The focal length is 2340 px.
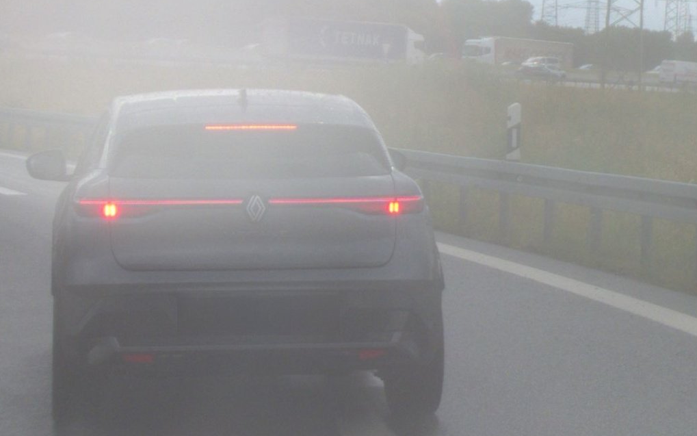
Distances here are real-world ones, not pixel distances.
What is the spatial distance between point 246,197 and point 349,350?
2.47 feet

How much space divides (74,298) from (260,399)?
0.86 metres

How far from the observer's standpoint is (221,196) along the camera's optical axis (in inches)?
375

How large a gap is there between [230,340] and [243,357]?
0.10 metres

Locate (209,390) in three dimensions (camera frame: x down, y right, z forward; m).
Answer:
(0.69, -0.56, 9.54)

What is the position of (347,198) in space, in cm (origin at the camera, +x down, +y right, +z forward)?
(-8, 0, 959)

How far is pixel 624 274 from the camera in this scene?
751 inches

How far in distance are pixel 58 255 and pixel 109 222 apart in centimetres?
25

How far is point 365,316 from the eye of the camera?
9652 mm

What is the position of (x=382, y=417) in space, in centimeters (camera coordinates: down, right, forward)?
(81, 14, 963)

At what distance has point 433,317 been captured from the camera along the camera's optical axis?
31.6 ft

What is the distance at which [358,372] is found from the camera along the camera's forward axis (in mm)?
9597

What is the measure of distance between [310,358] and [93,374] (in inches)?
34.7

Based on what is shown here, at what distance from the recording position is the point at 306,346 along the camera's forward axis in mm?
9578

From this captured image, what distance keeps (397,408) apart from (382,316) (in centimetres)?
38

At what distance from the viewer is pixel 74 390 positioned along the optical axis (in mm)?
9525

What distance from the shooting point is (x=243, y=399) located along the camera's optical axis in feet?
31.3

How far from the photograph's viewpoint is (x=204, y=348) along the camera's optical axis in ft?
31.3
